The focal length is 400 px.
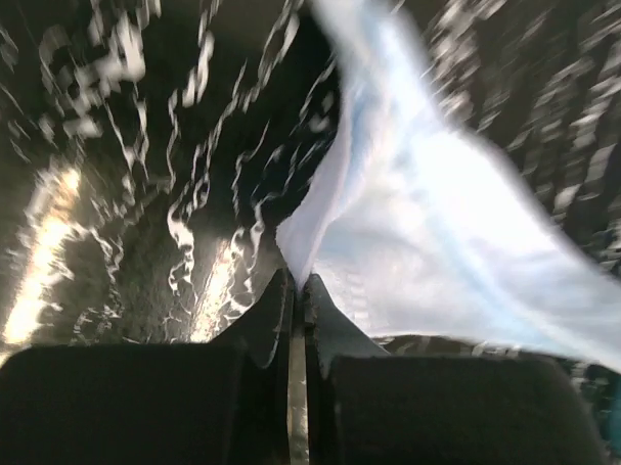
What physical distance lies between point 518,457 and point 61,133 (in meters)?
0.334

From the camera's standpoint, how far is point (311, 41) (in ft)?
1.129

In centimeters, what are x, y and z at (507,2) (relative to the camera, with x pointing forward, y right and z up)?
(41.6, 20.7, 24.2)

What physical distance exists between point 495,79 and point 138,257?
393 millimetres

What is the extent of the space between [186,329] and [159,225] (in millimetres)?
90

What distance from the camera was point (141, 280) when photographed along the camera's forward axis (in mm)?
315

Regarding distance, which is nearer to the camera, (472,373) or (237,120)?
(472,373)

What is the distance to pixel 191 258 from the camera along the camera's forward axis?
0.327m

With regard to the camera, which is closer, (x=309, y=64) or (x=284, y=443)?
(x=284, y=443)

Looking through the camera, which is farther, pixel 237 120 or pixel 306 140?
pixel 306 140

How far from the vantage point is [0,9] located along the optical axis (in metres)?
0.265

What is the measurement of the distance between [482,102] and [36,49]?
15.68 inches

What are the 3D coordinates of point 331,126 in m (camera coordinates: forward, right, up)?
(0.360, 0.019, 0.096)

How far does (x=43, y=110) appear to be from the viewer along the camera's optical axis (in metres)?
0.279

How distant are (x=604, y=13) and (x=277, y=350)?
1.950 feet

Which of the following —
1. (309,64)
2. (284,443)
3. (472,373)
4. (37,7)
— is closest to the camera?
(472,373)

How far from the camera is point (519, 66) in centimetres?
43.0

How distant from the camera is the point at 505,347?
40.7 cm

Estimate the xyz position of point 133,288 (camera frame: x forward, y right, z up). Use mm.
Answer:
(313, -140, -45)

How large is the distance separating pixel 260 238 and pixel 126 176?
0.117 m

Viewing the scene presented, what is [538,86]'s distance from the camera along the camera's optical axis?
0.442 metres

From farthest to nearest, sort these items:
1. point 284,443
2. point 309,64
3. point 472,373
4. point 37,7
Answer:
point 309,64
point 37,7
point 284,443
point 472,373

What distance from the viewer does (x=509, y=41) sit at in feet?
1.385
